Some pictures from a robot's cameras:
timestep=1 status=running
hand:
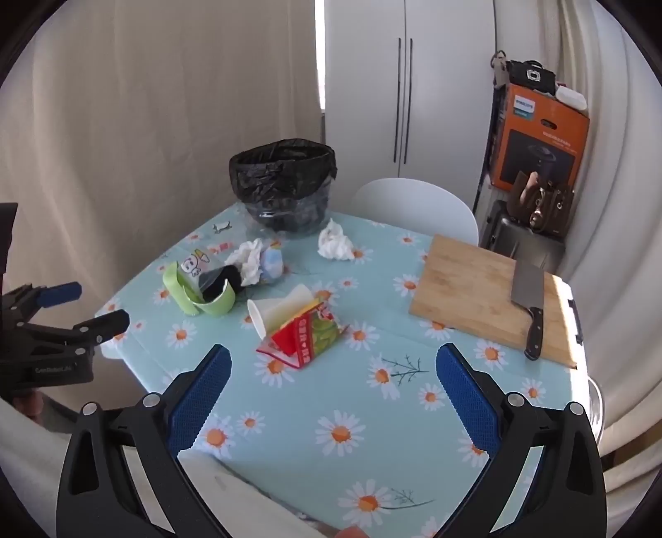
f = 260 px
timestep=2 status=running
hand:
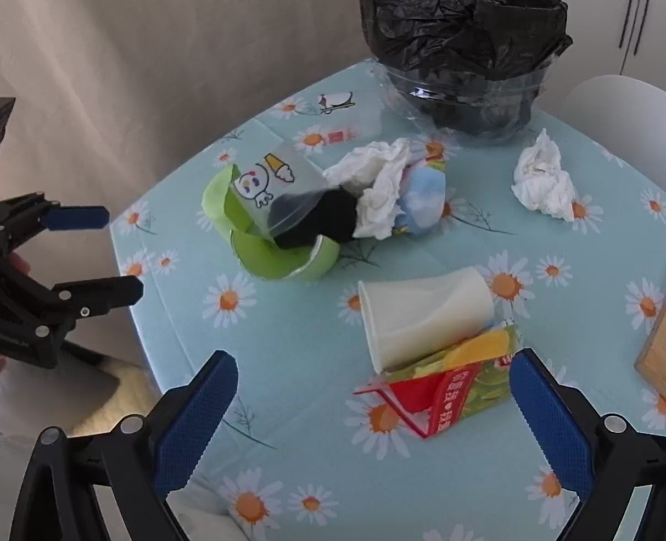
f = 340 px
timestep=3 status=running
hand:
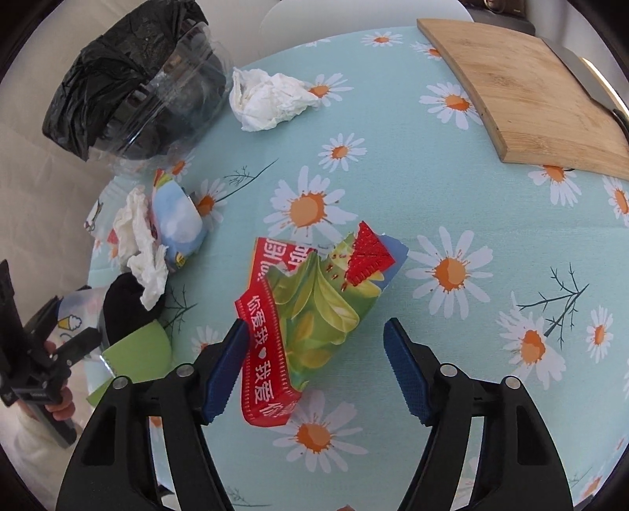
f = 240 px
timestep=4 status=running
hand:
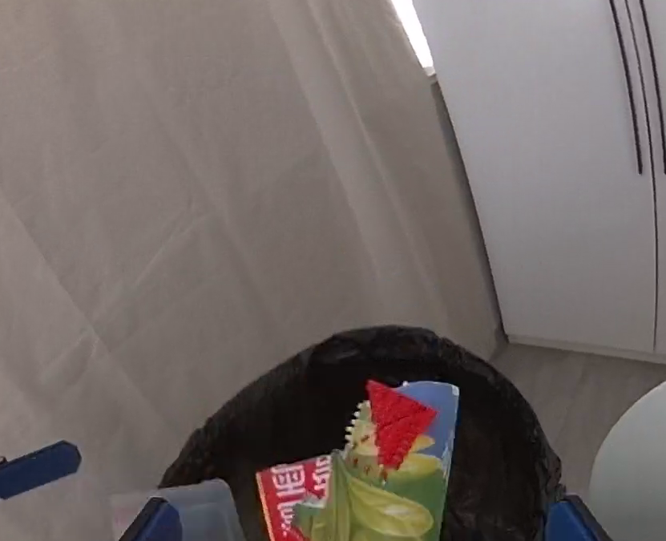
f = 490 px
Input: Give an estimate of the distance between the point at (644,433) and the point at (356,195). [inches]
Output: 27.6
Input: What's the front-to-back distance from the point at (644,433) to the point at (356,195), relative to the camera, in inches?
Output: 23.6
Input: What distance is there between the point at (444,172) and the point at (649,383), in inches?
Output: 33.5
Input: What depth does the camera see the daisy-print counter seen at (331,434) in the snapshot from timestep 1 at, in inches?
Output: 10.5
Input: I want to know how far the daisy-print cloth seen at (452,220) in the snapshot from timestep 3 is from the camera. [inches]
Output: 5.1
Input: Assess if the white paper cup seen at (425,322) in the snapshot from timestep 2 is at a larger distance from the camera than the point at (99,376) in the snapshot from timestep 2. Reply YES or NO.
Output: NO
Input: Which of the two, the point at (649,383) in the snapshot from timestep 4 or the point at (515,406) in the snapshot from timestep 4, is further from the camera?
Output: point at (649,383) in the snapshot from timestep 4
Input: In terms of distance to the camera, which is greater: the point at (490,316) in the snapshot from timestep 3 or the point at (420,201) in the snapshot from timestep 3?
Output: point at (420,201) in the snapshot from timestep 3
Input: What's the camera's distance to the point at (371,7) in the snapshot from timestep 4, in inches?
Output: 38.8
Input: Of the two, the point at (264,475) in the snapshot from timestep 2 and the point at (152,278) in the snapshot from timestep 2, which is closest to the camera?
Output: point at (264,475) in the snapshot from timestep 2
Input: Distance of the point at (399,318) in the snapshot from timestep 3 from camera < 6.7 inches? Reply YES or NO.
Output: YES
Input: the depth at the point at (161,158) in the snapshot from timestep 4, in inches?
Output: 25.4
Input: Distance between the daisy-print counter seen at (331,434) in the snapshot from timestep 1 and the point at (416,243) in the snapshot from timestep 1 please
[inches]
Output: 17.4
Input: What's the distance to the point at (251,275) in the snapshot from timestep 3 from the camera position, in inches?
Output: 5.6
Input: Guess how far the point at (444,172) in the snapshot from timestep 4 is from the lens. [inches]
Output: 48.4
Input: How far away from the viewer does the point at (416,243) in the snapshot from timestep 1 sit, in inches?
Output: 22.1
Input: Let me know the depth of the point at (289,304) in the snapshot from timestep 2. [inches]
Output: 12.2
